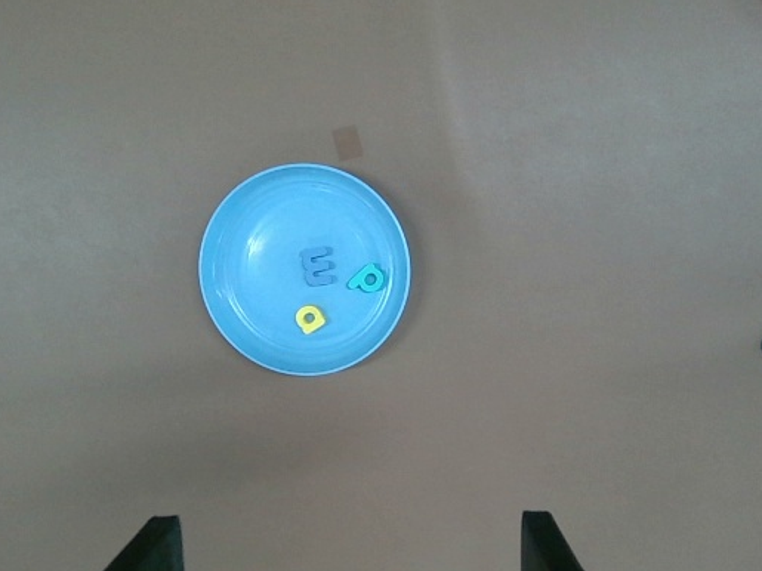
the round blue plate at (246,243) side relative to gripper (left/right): left
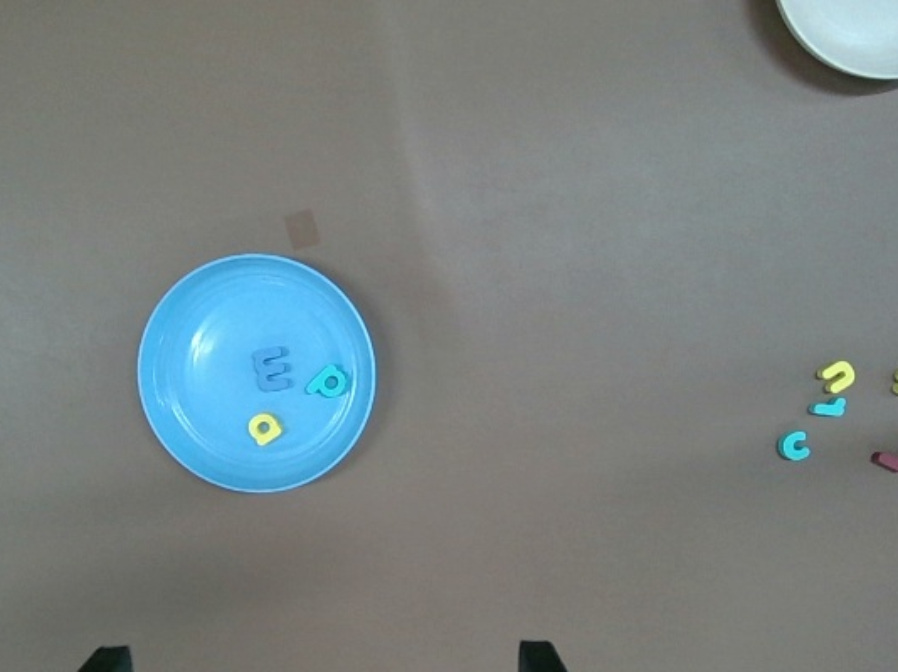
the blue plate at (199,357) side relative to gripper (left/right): left
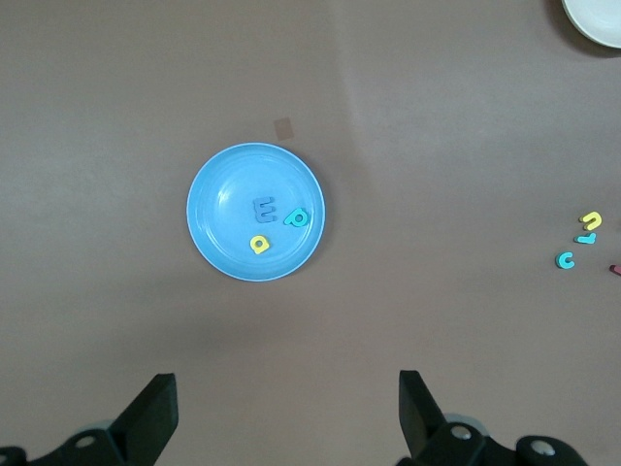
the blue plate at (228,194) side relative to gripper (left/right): left
